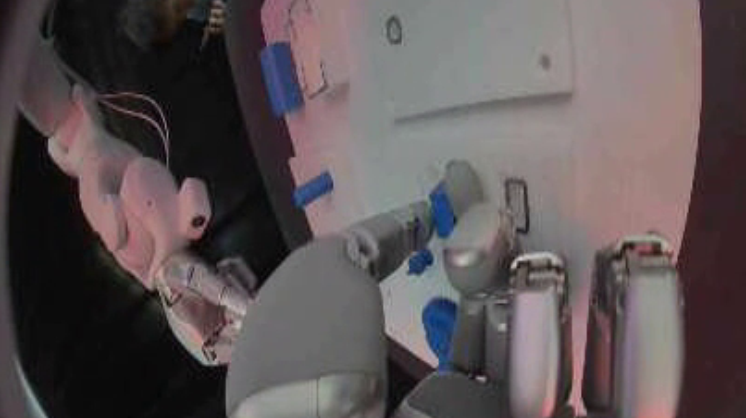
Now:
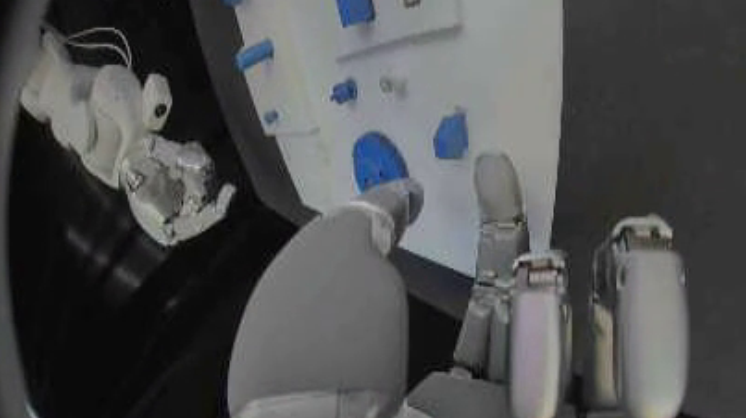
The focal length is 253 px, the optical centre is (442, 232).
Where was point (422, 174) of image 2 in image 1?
hidden
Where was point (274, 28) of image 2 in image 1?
[334, 166]
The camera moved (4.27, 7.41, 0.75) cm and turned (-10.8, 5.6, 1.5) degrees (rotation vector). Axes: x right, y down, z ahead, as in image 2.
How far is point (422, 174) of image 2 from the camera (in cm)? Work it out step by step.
In image 1: hidden, so can't triangulate
Depth by eye ≈ 19.6 cm
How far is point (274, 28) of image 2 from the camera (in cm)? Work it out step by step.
In image 1: (334, 166)
Lens distortion: too large to triangulate
Depth by eye ≈ 18.2 cm
